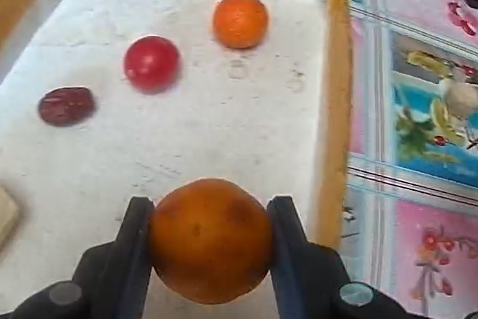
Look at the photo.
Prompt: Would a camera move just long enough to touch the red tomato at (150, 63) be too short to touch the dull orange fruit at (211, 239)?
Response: no

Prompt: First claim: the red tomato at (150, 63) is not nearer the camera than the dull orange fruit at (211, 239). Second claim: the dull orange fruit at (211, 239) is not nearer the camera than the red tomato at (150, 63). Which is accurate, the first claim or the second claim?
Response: the first claim

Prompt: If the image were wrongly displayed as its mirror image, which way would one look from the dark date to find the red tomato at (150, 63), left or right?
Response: left

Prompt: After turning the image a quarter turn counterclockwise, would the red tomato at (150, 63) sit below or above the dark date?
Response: above

